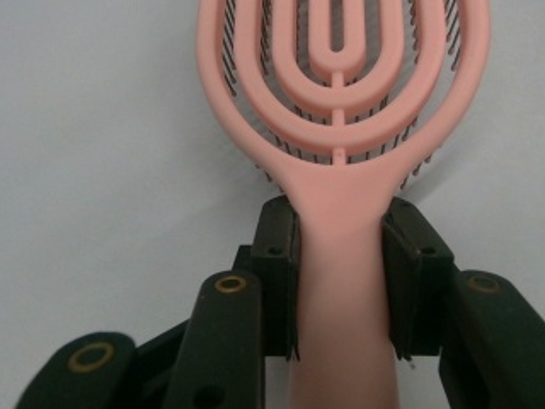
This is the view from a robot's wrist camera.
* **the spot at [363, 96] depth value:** 7.9 centimetres.
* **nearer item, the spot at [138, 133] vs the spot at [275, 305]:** The spot at [275, 305].
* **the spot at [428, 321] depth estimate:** 6.7 centimetres.
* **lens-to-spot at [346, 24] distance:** 8.2 centimetres.
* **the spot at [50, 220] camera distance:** 12.2 centimetres.
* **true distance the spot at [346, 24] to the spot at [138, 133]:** 8.0 centimetres.
